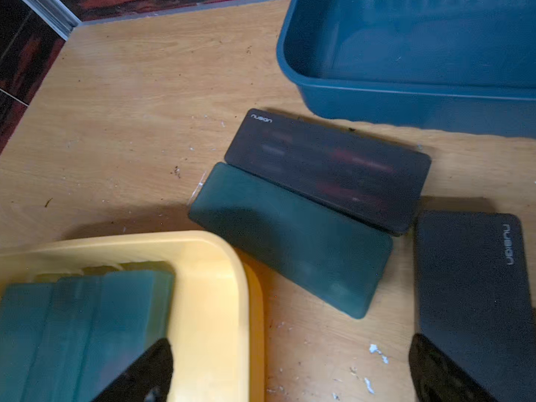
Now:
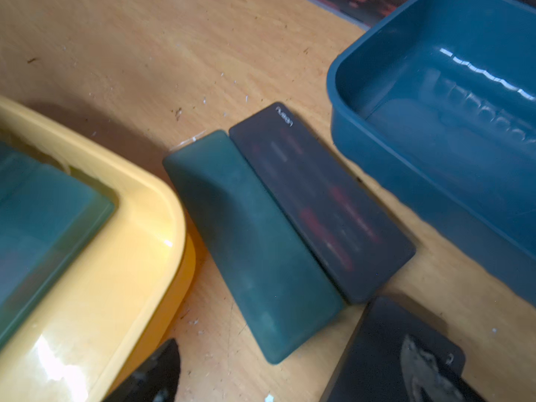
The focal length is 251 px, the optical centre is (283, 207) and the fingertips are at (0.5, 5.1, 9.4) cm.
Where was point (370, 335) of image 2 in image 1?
[429, 249]
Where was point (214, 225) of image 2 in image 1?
[256, 241]
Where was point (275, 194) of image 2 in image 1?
[289, 186]
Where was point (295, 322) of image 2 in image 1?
[361, 276]
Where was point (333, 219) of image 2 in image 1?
[348, 176]
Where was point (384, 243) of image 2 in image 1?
[401, 168]
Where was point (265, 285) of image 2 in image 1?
[322, 262]
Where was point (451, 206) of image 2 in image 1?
[443, 101]
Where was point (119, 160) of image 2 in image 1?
[156, 235]
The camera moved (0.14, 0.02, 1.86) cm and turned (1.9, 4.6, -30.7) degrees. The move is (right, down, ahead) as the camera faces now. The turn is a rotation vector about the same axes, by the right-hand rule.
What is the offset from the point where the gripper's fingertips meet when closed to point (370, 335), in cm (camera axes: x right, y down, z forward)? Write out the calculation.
Same point in image 1: (429, 249)
Lens distortion: small, but non-square pixels can throw off triangulation
Depth ≈ 17.6 cm
Right of the camera ≈ 6.1 cm
Down from the camera ≈ 8.4 cm
Offset = (right, down, depth) − fingertips = (6.1, 8.4, 17.6) − (0.5, 5.1, 9.4) = (5.6, 3.3, 8.2) cm
Between the fingers? no
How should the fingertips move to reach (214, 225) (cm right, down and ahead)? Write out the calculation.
Same point in image 1: (256, 241)
Lens distortion: small
With the camera's turn undone = (256, 241) rotated by (-1.9, -4.6, 30.7) degrees = (220, 225)
Parallax in x = 220 − 214 = 6 px, too small to triangulate
Depth ≈ 21.3 cm
Right of the camera = (x − centre x) × depth ÷ focal length = (214 − 283) × 21.3 ÷ 251 = -5.9 cm
Down from the camera = (y − centre y) × depth ÷ focal length = (225 − 207) × 21.3 ÷ 251 = 1.5 cm
Offset = (right, down, depth) − fingertips = (-5.9, 1.5, 21.3) − (0.5, 5.1, 9.4) = (-6.4, -3.6, 11.9) cm
Between the fingers? no
